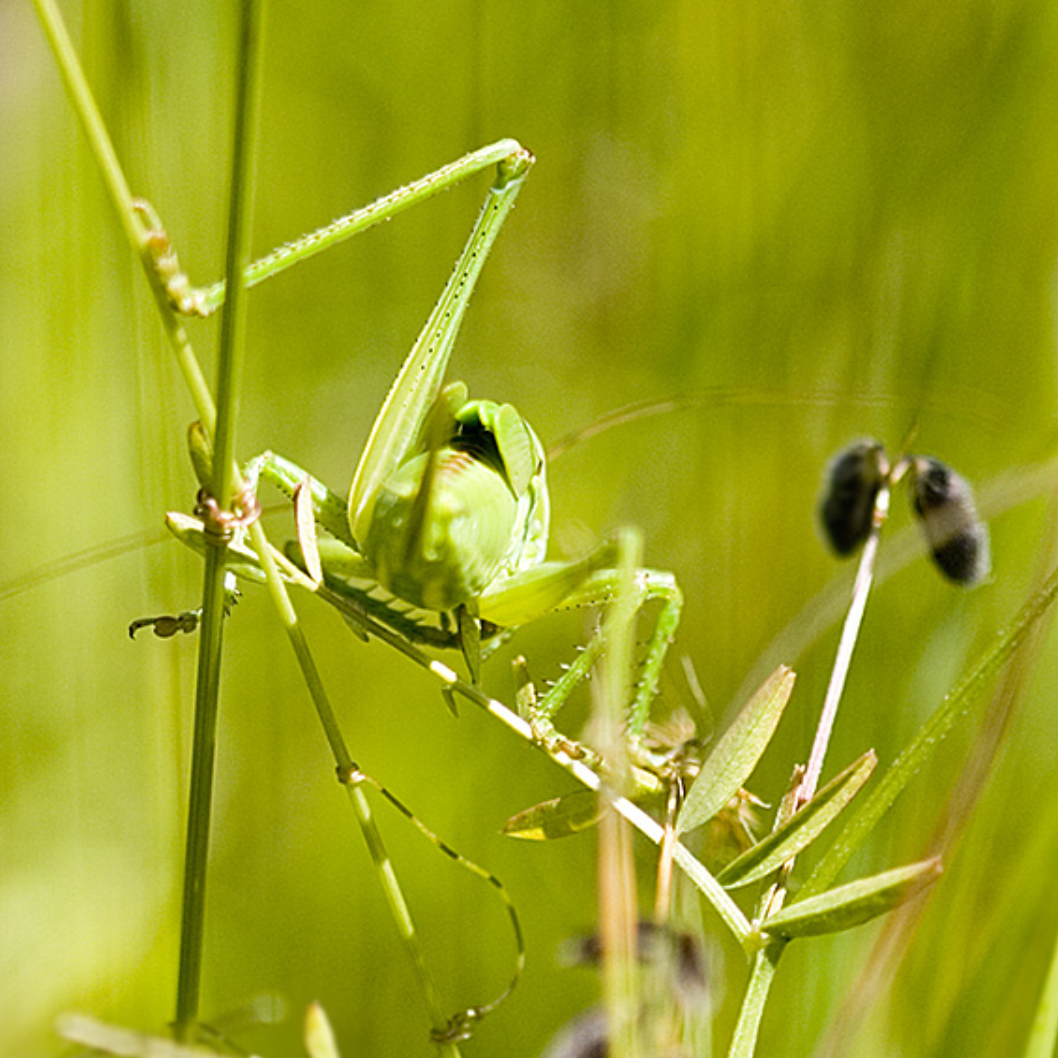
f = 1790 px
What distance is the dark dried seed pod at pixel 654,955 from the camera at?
0.094 m
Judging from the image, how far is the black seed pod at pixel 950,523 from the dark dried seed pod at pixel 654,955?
0.035 m
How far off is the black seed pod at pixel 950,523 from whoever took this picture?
0.111 m
